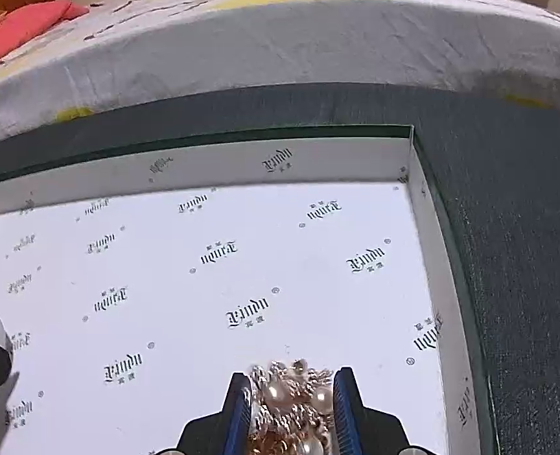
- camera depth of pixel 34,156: 40.3 cm.
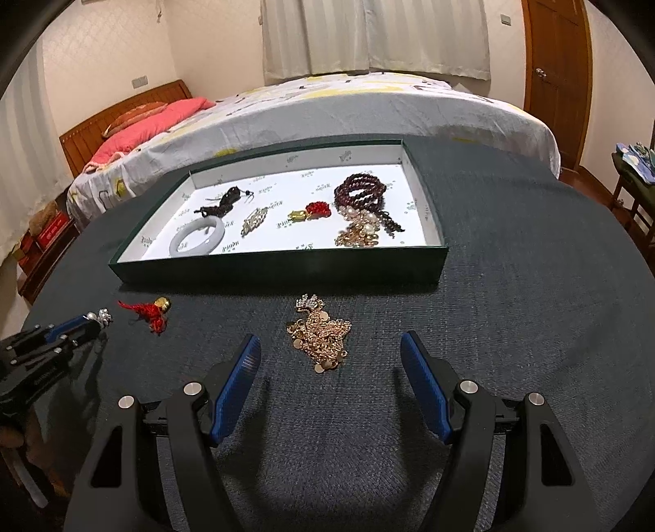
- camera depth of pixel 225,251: 22.8 cm.
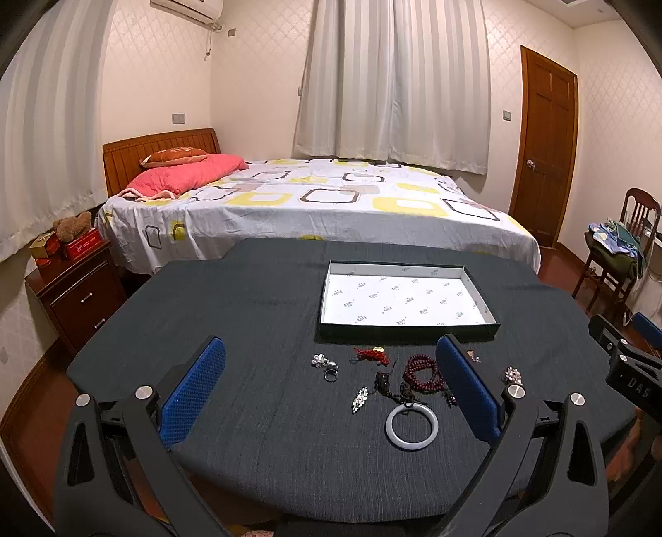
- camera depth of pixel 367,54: 152.4 cm.
